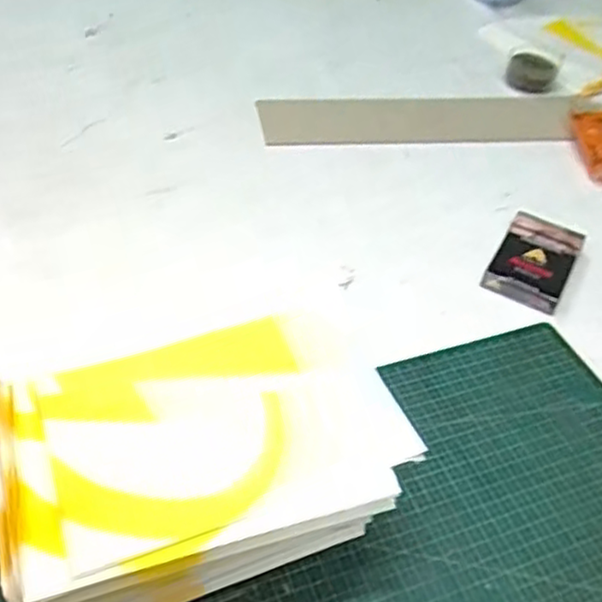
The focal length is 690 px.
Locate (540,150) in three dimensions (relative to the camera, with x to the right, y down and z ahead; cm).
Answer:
(25.6, -16.2, 73.8)

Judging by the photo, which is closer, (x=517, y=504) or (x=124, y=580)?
(x=124, y=580)

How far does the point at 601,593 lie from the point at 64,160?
0.58 m

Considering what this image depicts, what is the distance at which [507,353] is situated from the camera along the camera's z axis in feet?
1.75

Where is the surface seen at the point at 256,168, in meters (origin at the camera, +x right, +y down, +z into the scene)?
(-0.044, -0.130, 0.668)

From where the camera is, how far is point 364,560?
0.41 meters

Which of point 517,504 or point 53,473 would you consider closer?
point 53,473

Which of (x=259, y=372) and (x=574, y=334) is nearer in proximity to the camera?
(x=259, y=372)

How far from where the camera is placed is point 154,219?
621 millimetres

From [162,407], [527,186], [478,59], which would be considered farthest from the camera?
[478,59]

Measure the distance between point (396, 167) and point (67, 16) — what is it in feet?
1.68

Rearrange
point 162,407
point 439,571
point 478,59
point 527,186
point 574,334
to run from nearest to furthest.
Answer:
point 162,407, point 439,571, point 574,334, point 527,186, point 478,59

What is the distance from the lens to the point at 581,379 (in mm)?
524

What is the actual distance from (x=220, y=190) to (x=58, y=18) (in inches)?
17.39

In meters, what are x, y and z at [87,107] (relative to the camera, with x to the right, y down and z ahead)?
(-0.239, -0.217, 0.749)

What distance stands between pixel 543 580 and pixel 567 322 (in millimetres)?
220

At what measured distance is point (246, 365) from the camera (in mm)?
383

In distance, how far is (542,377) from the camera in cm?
52.1

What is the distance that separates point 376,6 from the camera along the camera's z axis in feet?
3.06

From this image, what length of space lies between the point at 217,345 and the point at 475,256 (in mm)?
303

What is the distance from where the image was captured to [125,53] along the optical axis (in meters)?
0.83

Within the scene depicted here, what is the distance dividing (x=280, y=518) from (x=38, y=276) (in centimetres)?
32.9

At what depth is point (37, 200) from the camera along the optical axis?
2.078 feet
